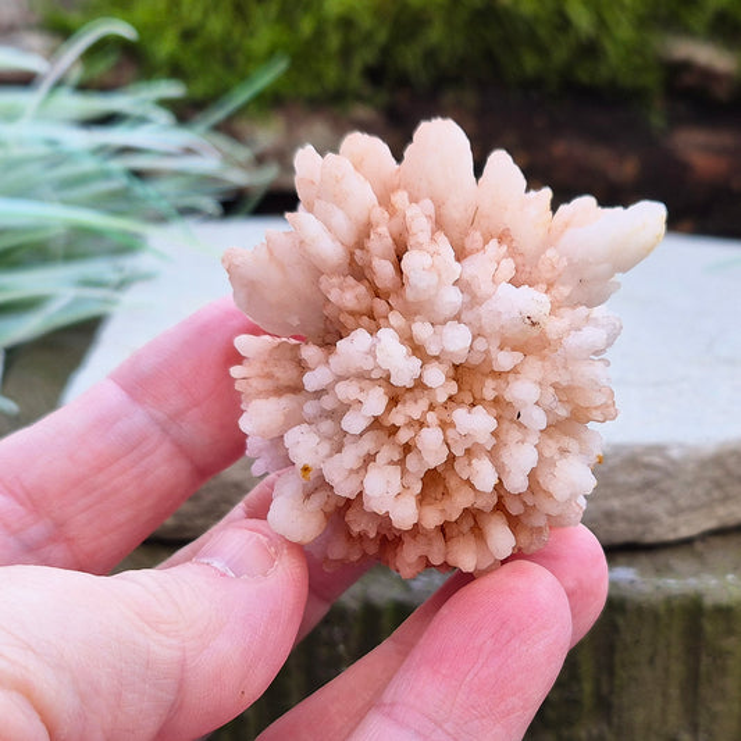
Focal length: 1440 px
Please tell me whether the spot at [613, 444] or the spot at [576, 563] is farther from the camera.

spot at [613, 444]

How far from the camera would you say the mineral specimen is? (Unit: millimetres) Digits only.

183

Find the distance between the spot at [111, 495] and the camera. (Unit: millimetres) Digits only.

216

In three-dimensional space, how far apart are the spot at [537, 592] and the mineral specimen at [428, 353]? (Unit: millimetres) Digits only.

34

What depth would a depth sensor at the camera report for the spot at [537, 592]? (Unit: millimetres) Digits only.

185

